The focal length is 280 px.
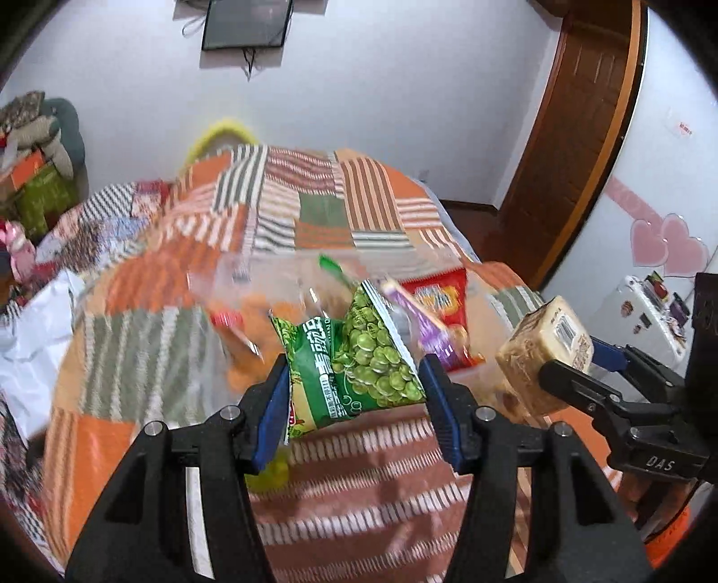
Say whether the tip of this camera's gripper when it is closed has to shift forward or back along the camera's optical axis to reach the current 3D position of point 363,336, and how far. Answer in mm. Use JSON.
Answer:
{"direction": "back", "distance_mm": 20}

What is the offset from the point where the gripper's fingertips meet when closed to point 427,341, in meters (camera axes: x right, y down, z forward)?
(0.057, 0.008, 0.092)

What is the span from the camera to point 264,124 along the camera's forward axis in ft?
3.906

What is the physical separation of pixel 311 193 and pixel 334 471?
542mm

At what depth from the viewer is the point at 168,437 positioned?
59mm

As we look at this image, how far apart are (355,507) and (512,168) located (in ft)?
8.086

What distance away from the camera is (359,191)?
63.5 cm

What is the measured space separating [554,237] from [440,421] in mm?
2125

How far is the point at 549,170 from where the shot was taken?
156.3 centimetres

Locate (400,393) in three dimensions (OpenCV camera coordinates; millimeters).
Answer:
(16, 39, 100)

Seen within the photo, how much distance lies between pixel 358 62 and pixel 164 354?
60.84 inches

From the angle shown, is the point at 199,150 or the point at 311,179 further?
the point at 199,150

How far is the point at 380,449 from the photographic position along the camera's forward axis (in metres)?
0.206

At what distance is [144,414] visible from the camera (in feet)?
0.576

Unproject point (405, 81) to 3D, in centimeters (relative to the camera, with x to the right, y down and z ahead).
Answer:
(26.1, -119.5, 123.7)

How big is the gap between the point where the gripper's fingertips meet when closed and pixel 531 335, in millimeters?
98

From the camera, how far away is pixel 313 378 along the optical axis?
0.333 feet

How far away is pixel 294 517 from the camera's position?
0.150 metres

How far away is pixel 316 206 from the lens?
0.564 meters

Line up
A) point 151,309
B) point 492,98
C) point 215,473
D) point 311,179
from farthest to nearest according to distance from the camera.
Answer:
1. point 492,98
2. point 311,179
3. point 151,309
4. point 215,473

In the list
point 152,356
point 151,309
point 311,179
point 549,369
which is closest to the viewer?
point 549,369

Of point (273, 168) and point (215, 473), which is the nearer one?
point (215, 473)

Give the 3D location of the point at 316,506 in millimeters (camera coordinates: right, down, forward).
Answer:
(-33, 163, 160)

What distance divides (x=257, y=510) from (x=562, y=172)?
2260mm

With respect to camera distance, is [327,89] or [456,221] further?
[456,221]

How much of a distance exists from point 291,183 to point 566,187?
1911mm

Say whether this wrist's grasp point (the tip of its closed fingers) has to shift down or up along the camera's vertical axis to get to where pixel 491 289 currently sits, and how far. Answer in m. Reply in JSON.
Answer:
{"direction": "up", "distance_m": 0.037}
